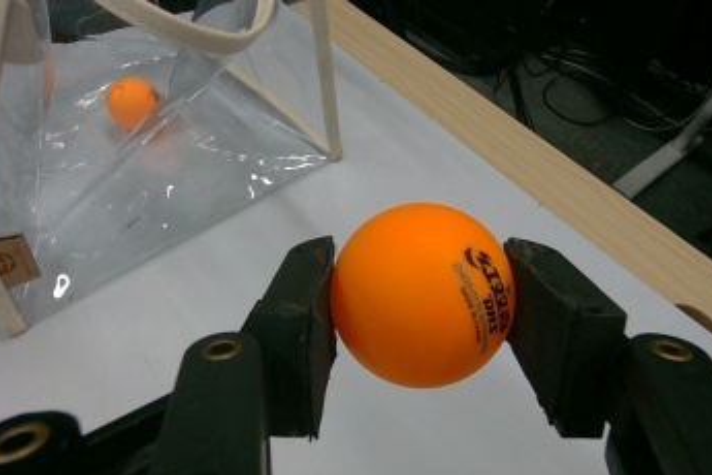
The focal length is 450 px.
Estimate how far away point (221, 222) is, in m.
0.320
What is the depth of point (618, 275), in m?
0.331
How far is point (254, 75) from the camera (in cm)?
41.6
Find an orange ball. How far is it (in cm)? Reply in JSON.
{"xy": [133, 96], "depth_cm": 33.5}
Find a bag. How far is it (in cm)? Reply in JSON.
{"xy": [79, 193], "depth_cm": 32.0}
